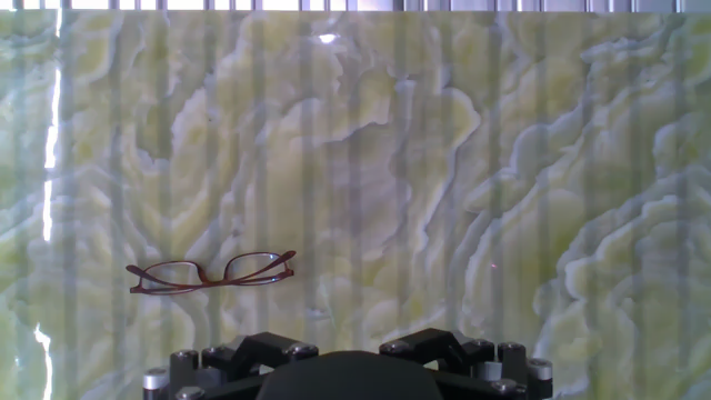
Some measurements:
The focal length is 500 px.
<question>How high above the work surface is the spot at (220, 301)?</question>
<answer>approx. 0.0 cm</answer>
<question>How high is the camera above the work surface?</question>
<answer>approx. 42.6 cm</answer>
